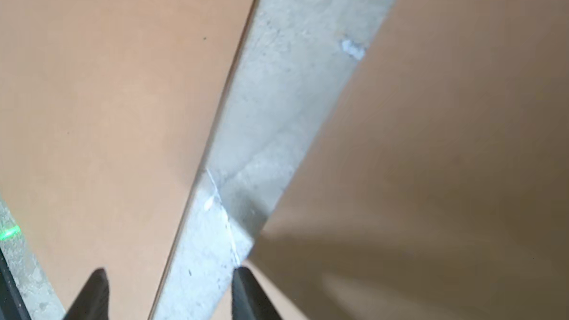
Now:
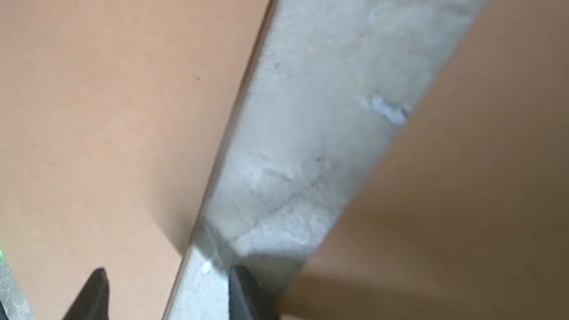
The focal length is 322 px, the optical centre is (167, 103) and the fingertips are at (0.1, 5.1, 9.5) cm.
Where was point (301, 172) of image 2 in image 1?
[287, 109]
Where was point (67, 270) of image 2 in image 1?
[82, 228]
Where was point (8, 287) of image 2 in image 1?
[20, 259]
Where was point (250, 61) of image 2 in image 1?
[247, 21]
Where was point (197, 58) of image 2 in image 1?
[204, 21]
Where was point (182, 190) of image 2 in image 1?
[190, 136]
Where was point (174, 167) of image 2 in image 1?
[182, 118]
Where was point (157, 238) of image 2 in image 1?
[166, 184]
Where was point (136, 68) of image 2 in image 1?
[151, 36]
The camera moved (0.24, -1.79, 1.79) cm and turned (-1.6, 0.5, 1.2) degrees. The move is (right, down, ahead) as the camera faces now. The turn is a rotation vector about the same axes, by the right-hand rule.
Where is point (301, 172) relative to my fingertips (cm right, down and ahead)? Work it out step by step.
Same point in image 1: (287, 109)
Lens distortion: small
With the camera's turn undone = (287, 109) rotated by (1.6, -0.5, -1.2) degrees = (284, 98)
Shift in y = 98 − 172 = -74 px
Pixels from centre = 98 − 103 = -5 px
Depth = (focal length × move down − pixels from centre × move ahead) ÷ shift = (322 × (-1.79) − (-5) × 1.79) ÷ (-74) = (-576.38 − (-8.95)) ÷ (-74) = -567.43 ÷ (-74) = 7.7 cm
Right of the camera = (x − centre x) × depth ÷ focal length = (301 − 167) × 7.7 ÷ 322 = 3.2 cm
Down from the camera = (y − centre y) × depth ÷ focal length = (172 − 103) × 7.7 ÷ 322 = 1.7 cm
Offset = (right, down, depth) − fingertips = (3.2, 1.7, 7.7) − (0.1, 5.1, 9.5) = (3.1, -3.4, -1.8) cm
Between the fingers? no
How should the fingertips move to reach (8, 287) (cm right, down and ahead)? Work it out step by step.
Same point in image 1: (20, 259)
Lens distortion: small
With the camera's turn undone = (20, 259) rotated by (1.6, -0.5, -1.2) degrees = (22, 252)
Shift in y = 252 − 287 = -35 px
Pixels from centre = 252 − 103 = 149 px
Depth = (focal length × move down − pixels from centre × move ahead) ÷ shift = (322 × (-1.79) − 149 × 1.79) ÷ (-35) = (-576.38 − 266.71) ÷ (-35) = -843.09 ÷ (-35) = 24.1 cm
Right of the camera ≈ -12.0 cm
Down from the camera ≈ 12.9 cm
Offset = (right, down, depth) − fingertips = (-12.0, 12.9, 24.1) − (0.1, 5.1, 9.5) = (-12.1, 7.8, 14.6) cm
Between the fingers? no
